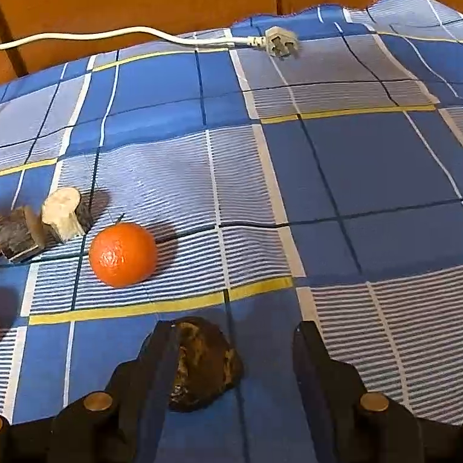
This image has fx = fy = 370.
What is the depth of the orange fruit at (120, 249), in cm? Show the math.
Physical span ≈ 3.4 cm
Opposite edges: (112, 225), (133, 283)
Span in pixels = √((133 - 112)² + (283 - 225)²) = 62 px
Depth = focal length · physical span / span in pixels = 370 · 3.4 / 62 = 20.3 cm
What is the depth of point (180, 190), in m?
0.25
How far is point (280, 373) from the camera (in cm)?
16.5
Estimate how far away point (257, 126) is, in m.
0.29
